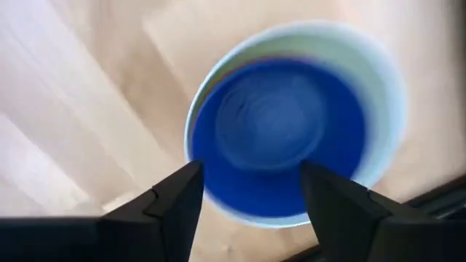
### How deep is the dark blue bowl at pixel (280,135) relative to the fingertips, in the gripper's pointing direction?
Roughly 10.7 centimetres.

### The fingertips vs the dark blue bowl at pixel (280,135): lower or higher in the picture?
The fingertips are lower in the picture.

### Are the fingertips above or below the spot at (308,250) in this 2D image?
In the 2D image, the fingertips are above the spot at (308,250).

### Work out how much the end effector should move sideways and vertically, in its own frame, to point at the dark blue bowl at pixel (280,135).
The gripper should go 3.4 centimetres to the right and 2.4 centimetres down.

